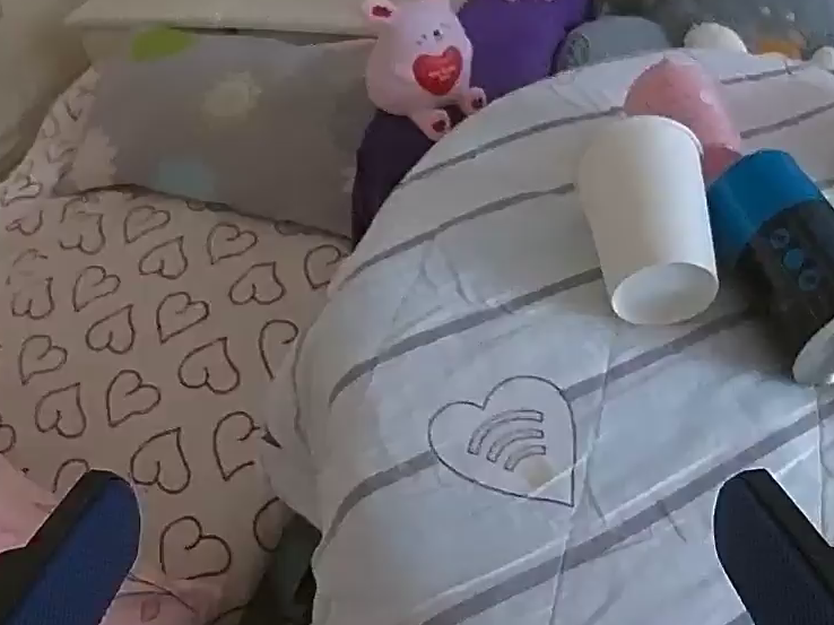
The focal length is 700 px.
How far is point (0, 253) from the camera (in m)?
1.07
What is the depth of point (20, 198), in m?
1.18
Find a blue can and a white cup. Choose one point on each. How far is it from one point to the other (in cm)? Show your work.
Blue can: pixel (785, 243), depth ≈ 29.2 cm
White cup: pixel (641, 188), depth ≈ 31.4 cm
Offset across the image ≈ 7.1 cm
Depth offset = 31.4 - 29.2 = 2.2 cm
Distance = √(offset across the image² + depth offset²) = √(7.1² + 2.2²) = 7.4 cm
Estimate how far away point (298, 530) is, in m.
0.75
